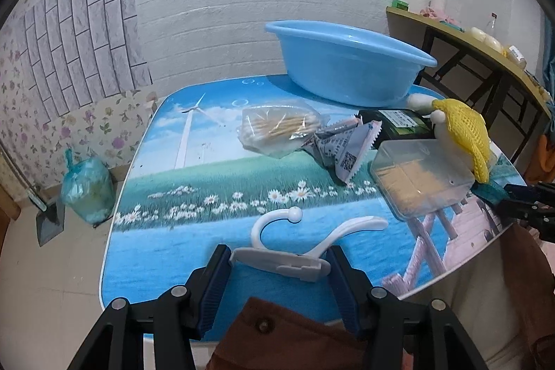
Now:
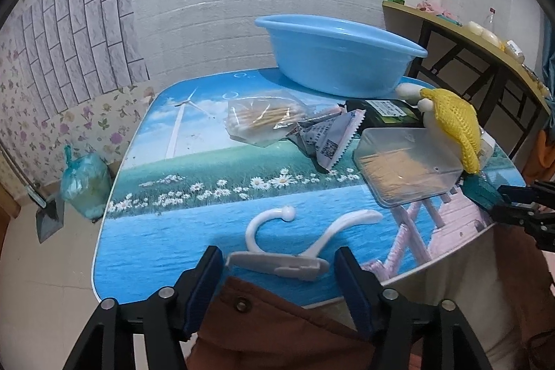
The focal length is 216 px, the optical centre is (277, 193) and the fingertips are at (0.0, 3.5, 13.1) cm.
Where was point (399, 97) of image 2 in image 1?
[409, 107]
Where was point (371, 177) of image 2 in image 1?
[388, 190]
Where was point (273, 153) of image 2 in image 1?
[289, 165]
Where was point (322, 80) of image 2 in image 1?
[333, 89]
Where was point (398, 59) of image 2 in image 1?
[409, 68]
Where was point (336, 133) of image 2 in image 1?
[355, 145]
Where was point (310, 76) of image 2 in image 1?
[321, 84]
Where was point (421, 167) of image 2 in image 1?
[435, 179]
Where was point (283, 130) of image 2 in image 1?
[298, 140]
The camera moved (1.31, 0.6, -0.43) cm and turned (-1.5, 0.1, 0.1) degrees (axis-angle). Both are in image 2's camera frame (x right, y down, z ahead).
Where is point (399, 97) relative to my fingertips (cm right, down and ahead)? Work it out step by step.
In image 1: (409, 107)
Lens distortion: too large to triangulate
Estimated depth ≈ 19.8 cm
Right of the camera ≈ 13.9 cm
Down from the camera ≈ -11.0 cm
Offset = (right, down, depth) - fingertips = (13.9, -11.0, 19.8) - (0.0, 3.5, 13.1) = (13.9, -14.5, 6.7) cm
Between the fingers? no
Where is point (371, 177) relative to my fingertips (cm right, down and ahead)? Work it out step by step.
In image 1: (388, 190)
Lens distortion: too large to triangulate
Estimated depth ≈ 15.7 cm
Right of the camera ≈ 7.4 cm
Down from the camera ≈ -1.3 cm
Offset = (right, down, depth) - fingertips = (7.4, -1.3, 15.7) - (0.0, 3.5, 13.1) = (7.4, -4.8, 2.6) cm
Between the fingers? no
